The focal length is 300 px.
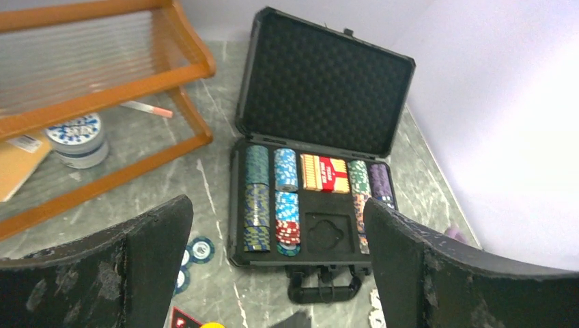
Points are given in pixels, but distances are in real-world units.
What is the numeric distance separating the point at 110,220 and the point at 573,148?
848mm

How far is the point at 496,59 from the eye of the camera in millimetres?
670

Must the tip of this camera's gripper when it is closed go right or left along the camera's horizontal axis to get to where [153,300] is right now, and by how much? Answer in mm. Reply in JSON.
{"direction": "left", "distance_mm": 43}

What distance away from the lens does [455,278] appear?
0.065m

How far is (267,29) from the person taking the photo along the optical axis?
0.481m

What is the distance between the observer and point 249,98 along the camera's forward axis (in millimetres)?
509

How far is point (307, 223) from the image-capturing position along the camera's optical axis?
1.641 feet

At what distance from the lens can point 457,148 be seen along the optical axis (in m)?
0.783

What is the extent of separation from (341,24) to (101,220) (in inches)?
26.44

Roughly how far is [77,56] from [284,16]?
300mm

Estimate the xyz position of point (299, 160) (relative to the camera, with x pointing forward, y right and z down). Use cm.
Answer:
(53.7, 1.9, -1.0)

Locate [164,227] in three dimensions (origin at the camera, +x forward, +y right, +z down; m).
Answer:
(0.114, -0.049, 0.024)

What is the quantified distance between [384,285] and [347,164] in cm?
47.7

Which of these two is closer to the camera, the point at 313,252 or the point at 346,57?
the point at 313,252

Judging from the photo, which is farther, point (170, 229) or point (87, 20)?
point (87, 20)

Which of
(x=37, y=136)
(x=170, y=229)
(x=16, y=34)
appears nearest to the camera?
(x=170, y=229)

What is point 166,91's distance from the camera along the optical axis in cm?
53.1

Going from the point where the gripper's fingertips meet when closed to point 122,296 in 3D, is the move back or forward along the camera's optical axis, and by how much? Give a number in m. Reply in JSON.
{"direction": "back", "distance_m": 0.063}

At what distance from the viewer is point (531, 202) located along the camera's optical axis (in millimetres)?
657

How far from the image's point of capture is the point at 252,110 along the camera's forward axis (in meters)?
0.521

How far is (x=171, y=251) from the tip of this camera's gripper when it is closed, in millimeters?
54

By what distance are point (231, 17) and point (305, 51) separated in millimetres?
205

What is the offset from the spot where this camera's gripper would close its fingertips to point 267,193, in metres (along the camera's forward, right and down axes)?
(0.325, -0.027, 0.027)

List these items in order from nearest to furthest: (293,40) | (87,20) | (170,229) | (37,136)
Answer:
(170,229), (87,20), (37,136), (293,40)

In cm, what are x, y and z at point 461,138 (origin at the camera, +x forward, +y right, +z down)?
(76.7, 45.4, -7.2)

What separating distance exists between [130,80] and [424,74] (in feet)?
2.478

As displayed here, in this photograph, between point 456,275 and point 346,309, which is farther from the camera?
point 346,309
